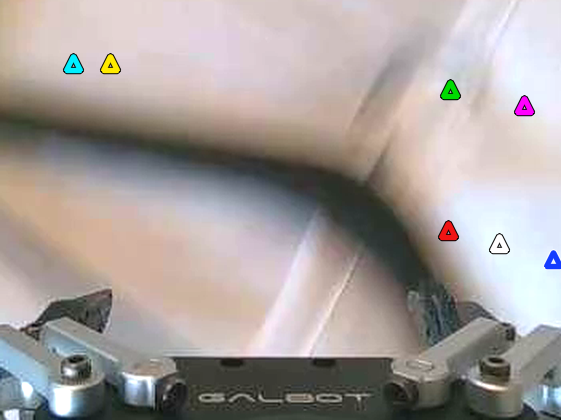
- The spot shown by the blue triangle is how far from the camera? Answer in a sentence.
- The depth is 29.7 cm.
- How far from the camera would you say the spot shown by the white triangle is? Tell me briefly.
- 29.4 cm.
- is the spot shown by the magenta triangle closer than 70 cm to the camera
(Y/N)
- Y
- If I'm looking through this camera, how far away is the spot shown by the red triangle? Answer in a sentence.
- Its depth is about 29.1 cm.
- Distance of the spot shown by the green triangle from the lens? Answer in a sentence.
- The camera is 28.8 cm from the spot shown by the green triangle.
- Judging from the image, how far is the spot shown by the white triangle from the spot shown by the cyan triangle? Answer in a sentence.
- I'd say 21.4 cm.
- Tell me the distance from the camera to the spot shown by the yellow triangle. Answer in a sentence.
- Its depth is about 28.3 cm.
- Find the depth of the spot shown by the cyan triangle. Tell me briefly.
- Approximately 28.2 cm.
